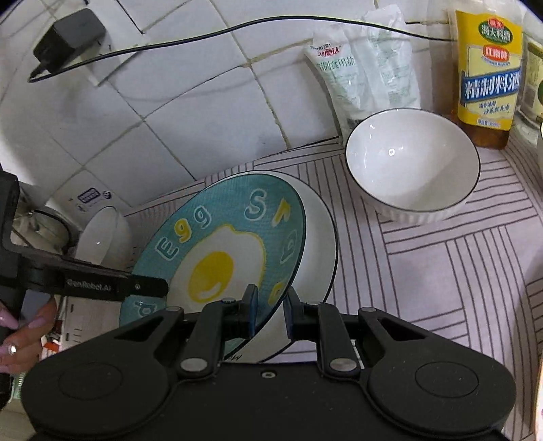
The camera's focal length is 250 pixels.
1. Not the pixel distance, the real one: how far is pixel (173, 46) from pixel (431, 212), in millimeters?
approx. 266 mm
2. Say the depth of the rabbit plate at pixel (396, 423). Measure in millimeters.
no rabbit plate visible
3. Now determine: pixel (340, 200) or pixel (476, 301), which is farther from the camera?
pixel (340, 200)
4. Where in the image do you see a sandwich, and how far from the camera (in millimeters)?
sandwich not visible
5. Estimate depth: the white bowl at pixel (98, 237). Measure in millimeters.
approx. 315 mm
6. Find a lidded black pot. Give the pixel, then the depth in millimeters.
no lidded black pot in view
